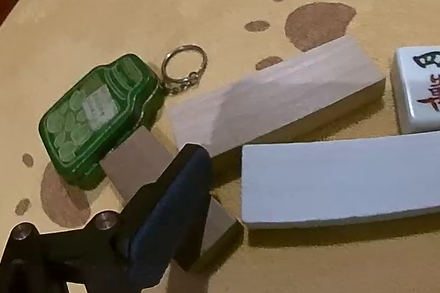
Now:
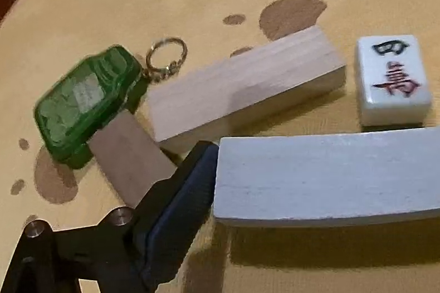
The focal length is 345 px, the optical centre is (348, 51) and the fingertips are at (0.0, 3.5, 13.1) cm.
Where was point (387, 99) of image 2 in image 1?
[433, 115]
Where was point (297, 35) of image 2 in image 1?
[330, 46]
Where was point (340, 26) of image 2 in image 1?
[369, 34]
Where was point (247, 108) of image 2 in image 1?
[285, 126]
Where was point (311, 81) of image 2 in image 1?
[350, 96]
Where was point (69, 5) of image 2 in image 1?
[74, 9]
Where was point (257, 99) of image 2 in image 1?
[295, 116]
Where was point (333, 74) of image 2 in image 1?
[373, 88]
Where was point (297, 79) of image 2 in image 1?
[335, 94]
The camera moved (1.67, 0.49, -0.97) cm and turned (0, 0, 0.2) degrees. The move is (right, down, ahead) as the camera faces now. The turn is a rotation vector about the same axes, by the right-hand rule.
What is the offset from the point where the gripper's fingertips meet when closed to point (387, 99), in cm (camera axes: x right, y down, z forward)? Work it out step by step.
Match in image 1: (433, 115)
Lens distortion: small
With the camera's turn undone = (433, 115) rotated by (0, 0, -0.2) degrees = (433, 115)
Disparity in x = 433 − 387 = 46 px
Pixels from centre = 433 − 348 = 85 px
Depth = (focal length × move right − pixels from centre × move ahead) / disparity = (345 × 1.67 − 85 × (-0.97)) / 46 = (576.15 − (-82.45)) / 46 = 658.6 / 46 = 14.3 cm
Right of the camera = (x − centre x) × depth / focal length = (387 − 348) × 14.3 / 345 = 1.6 cm
Down from the camera = (y − centre y) × depth / focal length = (99 − 51) × 14.3 / 345 = 2.0 cm
Offset = (right, down, depth) − fingertips = (1.6, 2.0, 14.3) − (0.0, 3.5, 13.1) = (1.6, -1.5, 1.2) cm
Would closing now pinch that exact spot? no
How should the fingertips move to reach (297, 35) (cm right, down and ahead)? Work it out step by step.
Match in image 1: (330, 46)
Lens distortion: small
With the camera's turn undone = (330, 46) rotated by (0, 0, -0.2) degrees = (330, 46)
Disparity in x = 330 − 297 = 33 px
Pixels from centre = 330 − 348 = -18 px
Depth = (focal length × move right − pixels from centre × move ahead) / disparity = (345 × 1.67 − (-18) × (-0.97)) / 33 = (576.15 − 17.46) / 33 = 558.69 / 33 = 16.9 cm
Right of the camera = (x − centre x) × depth / focal length = (297 − 348) × 16.9 / 345 = -2.5 cm
Down from the camera = (y − centre y) × depth / focal length = (35 − 51) × 16.9 / 345 = -0.8 cm
Offset = (right, down, depth) − fingertips = (-2.5, -0.8, 16.9) − (0.0, 3.5, 13.1) = (-2.5, -4.3, 3.8) cm
Would closing now pinch that exact spot? no
